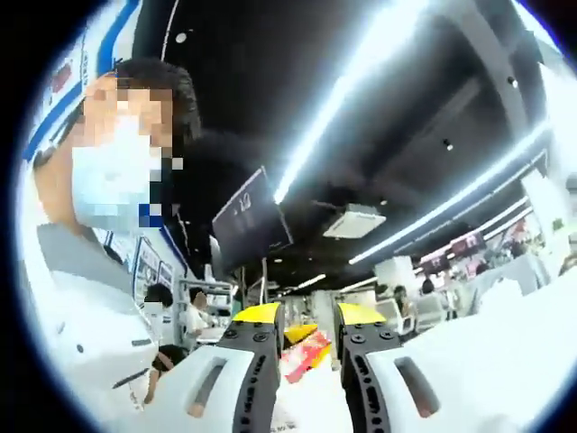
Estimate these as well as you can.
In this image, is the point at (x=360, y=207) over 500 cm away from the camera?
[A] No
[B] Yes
A

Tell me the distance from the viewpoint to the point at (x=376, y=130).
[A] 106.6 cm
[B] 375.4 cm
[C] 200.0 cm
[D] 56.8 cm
C

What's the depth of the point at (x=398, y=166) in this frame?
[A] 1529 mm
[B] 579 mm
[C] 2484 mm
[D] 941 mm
C

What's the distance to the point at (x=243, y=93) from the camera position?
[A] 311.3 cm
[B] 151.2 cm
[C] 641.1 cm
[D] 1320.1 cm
B

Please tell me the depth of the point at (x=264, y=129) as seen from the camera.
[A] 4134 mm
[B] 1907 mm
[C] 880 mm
B

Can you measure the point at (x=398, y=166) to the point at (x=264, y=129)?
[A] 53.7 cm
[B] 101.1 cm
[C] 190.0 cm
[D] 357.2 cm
C

